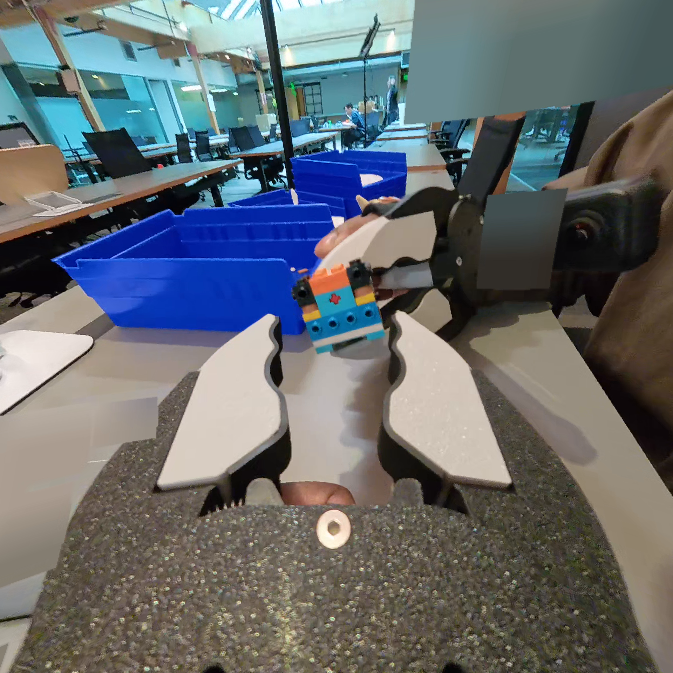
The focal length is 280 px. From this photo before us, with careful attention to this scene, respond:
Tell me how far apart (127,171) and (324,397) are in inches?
128.76

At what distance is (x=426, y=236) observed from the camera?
0.556 ft

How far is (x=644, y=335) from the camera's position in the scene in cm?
22.2

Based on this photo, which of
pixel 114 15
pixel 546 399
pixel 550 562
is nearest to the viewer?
pixel 550 562

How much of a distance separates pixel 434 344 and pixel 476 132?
1866 millimetres

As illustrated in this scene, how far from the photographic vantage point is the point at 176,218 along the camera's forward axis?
484 millimetres

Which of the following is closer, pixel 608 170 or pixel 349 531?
pixel 349 531

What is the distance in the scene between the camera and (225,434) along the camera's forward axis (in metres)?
0.07

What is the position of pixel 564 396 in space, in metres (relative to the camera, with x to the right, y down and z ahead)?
(0.200, 0.053, 0.248)

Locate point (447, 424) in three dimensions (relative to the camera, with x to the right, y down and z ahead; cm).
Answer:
(2.9, 2.3, 7.3)

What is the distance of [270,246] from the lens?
48.3 cm

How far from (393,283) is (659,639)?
22.9cm

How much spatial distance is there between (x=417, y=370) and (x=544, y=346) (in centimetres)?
28.5

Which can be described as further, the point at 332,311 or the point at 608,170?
the point at 608,170

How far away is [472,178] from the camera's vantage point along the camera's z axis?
1.00 m

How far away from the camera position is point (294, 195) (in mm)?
580

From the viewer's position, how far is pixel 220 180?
2716 millimetres
